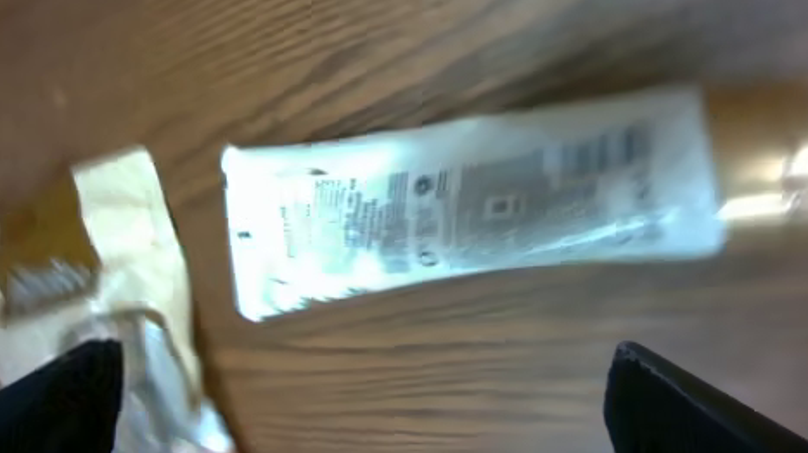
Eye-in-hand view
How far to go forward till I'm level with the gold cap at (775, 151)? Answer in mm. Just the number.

92

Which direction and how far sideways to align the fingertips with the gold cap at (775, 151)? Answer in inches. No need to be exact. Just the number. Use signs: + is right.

5

